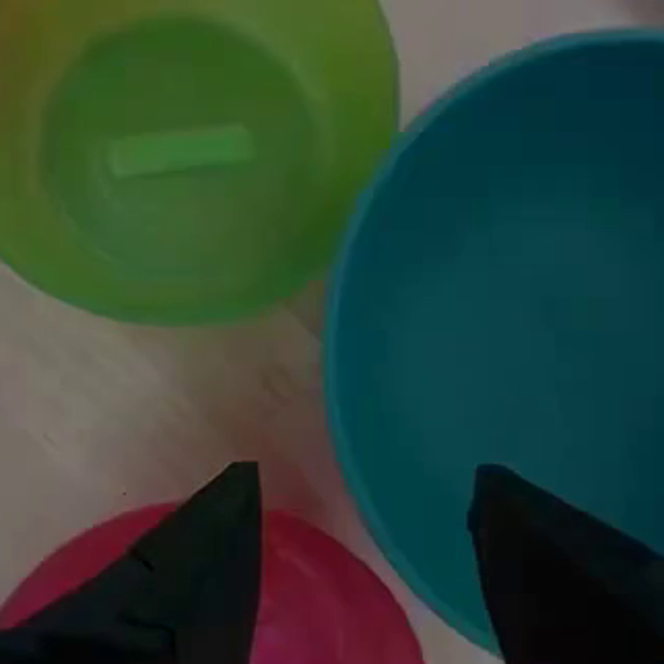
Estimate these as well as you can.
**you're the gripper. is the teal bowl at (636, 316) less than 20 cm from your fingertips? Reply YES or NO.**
YES

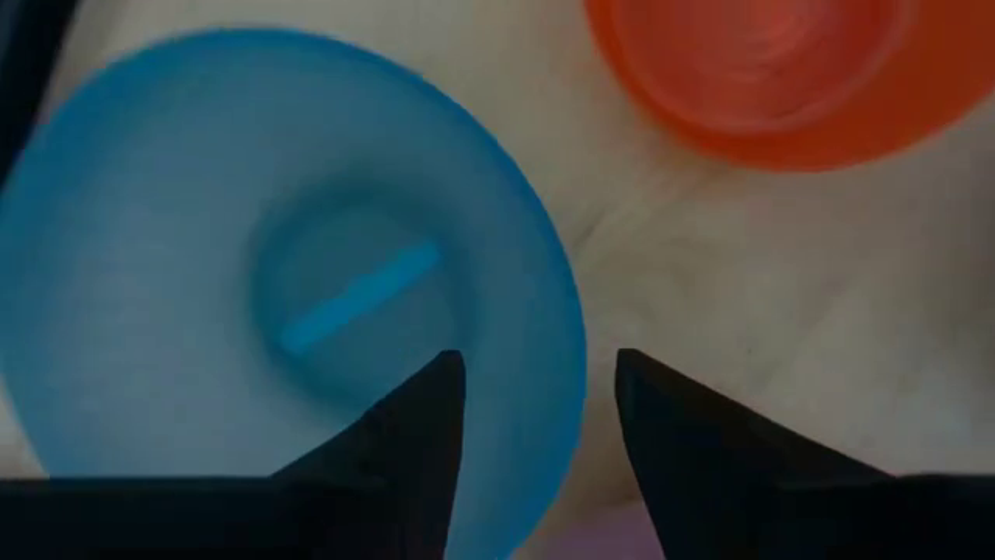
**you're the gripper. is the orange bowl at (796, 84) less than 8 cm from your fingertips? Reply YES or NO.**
NO

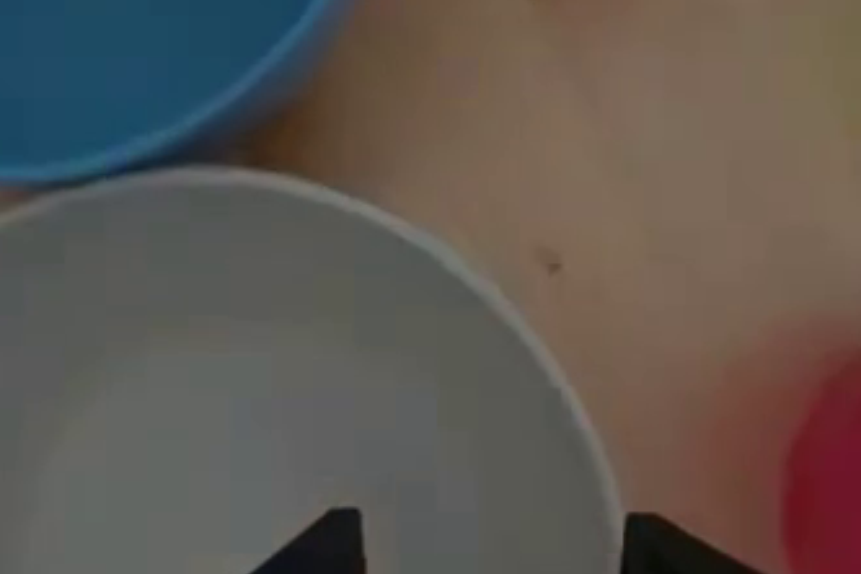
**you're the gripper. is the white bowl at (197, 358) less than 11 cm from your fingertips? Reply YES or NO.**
NO

